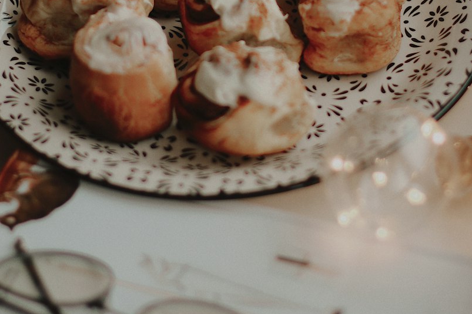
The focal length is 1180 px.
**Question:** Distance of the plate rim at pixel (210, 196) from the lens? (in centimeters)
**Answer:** It's 52.3 cm away.

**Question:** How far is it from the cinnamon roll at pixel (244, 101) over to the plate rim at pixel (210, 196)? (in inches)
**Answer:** Around 1.8 in, point to point.

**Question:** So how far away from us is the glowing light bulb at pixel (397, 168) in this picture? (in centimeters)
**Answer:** Roughly 51.2 cm.

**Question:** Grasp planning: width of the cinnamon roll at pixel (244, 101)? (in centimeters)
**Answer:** Somewhere near 6.4 cm.

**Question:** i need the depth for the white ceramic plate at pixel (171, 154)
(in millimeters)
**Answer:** Its depth is about 560 mm.

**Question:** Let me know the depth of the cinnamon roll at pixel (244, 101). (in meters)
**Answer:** 0.529 m or so.

